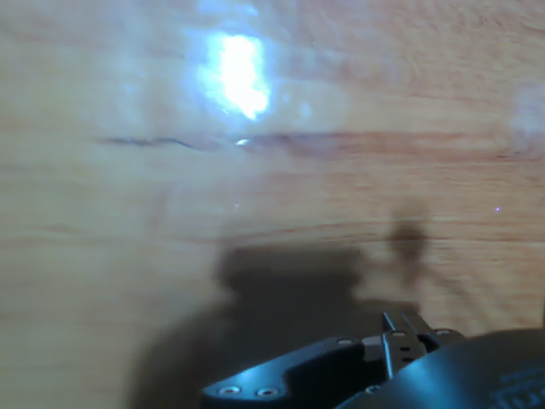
Distance of the spot at pixel <346, 325> relative to the spot at pixel <433, 58>? Answer in inches.
=> 8 inches
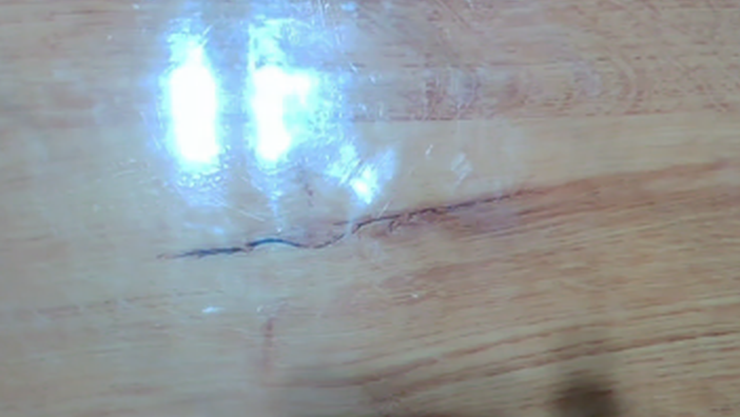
Distance of the spot at pixel <576, 89> relative to the spot at pixel <131, 60>? Answer in inches.
=> 8 inches
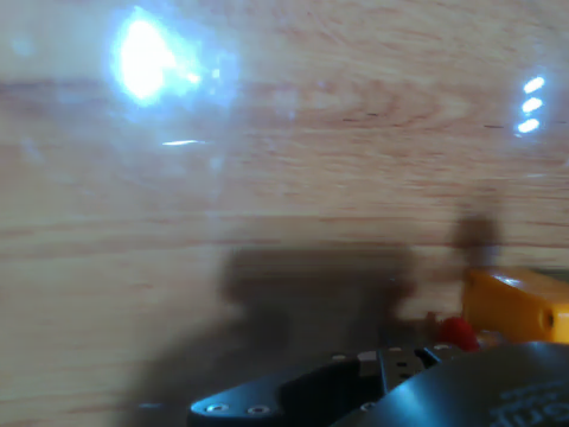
Distance of the spot at pixel <555, 291> relative to the spot at pixel <314, 256>? Answer in inches.
=> 4 inches
